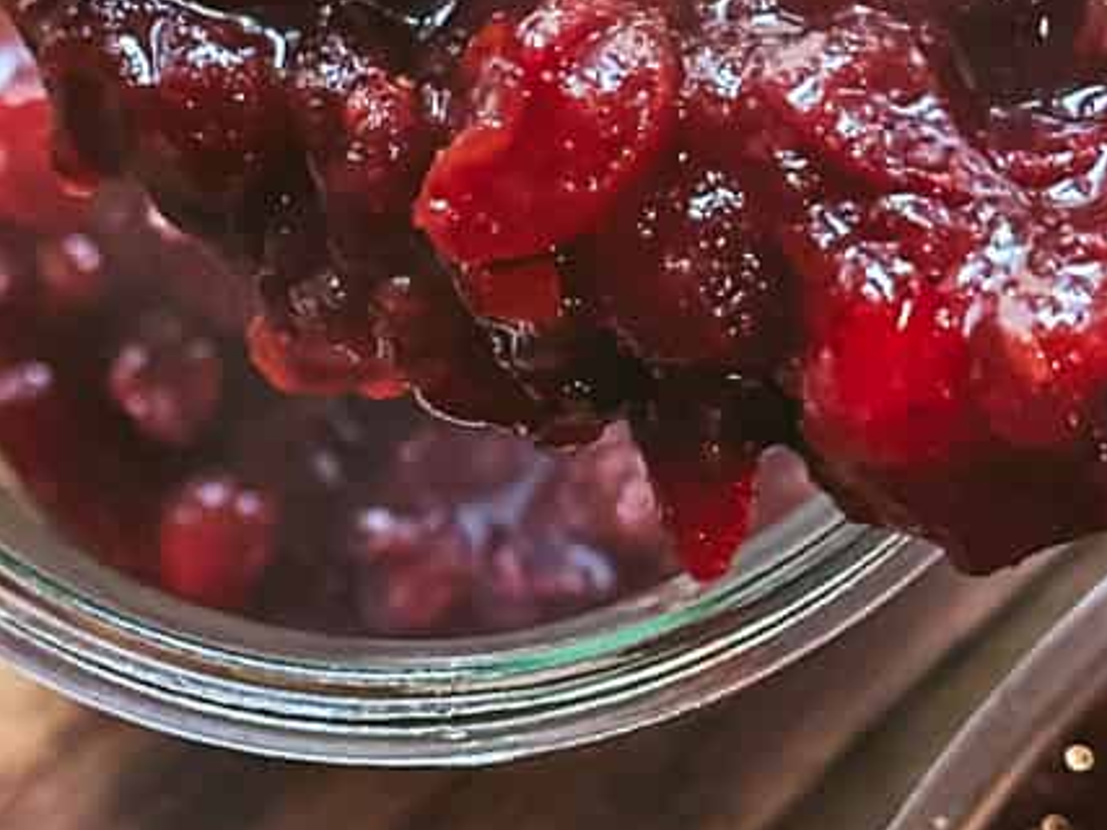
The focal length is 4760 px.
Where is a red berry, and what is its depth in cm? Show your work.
Position in the image: (550, 123)
Endpoints: (452, 260), (639, 6)
Apparent size = √((639 − 452)² + (260 − 6)²) = 315 px
Physical size ≈ 1.6 cm
Depth = focal length × physical size / apparent size = 4760 × 1.6 / 315 = 24.2 cm
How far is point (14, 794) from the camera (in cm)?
32.8
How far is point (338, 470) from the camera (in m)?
0.320
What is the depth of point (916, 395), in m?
0.245
